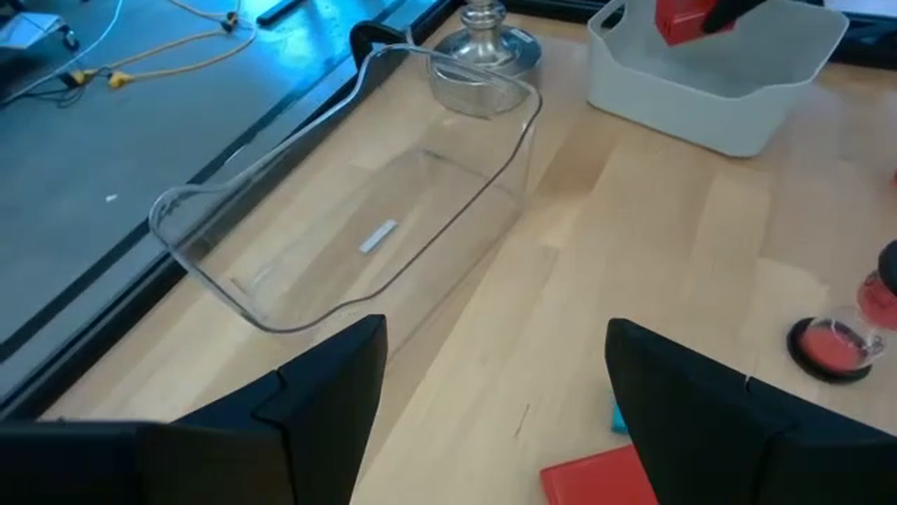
Input: Suppose the red block seen at (603, 479) was accidentally set down in the orange sand timer seen at (836, 341)'s spot. To return it, should it go right or left in this view?
[1] right [2] left
Output: 2
Input: So that the arms' paths don't cross, which object should the right-hand arm in the image handle, the red block seen at (603, 479) or the orange sand timer seen at (836, 341)?
[1] the red block [2] the orange sand timer
Output: 2
Input: If you read the image row by row starting at the top edge, which of the red block seen at (603, 479) or the orange sand timer seen at (836, 341) comes up first?
[1] the orange sand timer [2] the red block
Output: 1
Input: If the image is revealed gradually from the bottom up, which of the orange sand timer seen at (836, 341) or the red block seen at (603, 479) appears first?
[1] the red block [2] the orange sand timer
Output: 1
